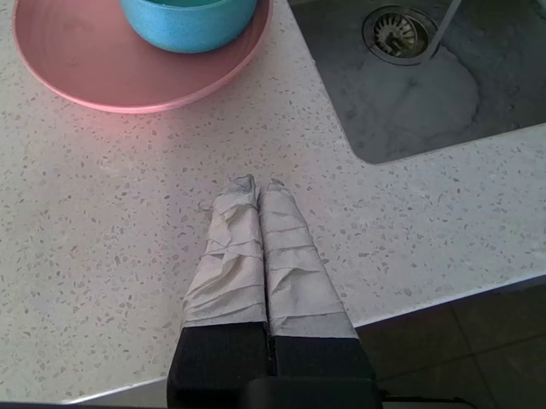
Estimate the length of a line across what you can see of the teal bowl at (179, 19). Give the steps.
Real size ≈ 9.2 cm
Opposite edges: (126, 19), (251, 19)
Apparent size = 251 − 126 = 125 px
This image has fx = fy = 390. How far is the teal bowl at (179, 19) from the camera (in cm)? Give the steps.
Depth = focal length × real size ÷ apparent size = 390 × 9.2 ÷ 125 = 28.7 cm
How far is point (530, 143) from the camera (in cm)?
29.3
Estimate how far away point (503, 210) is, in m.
0.267
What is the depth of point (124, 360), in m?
0.245
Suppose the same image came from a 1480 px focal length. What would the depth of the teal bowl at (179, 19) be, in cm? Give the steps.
Depth = focal length × real size ÷ apparent size = 1480 × 9.2 ÷ 125 = 108.9 cm
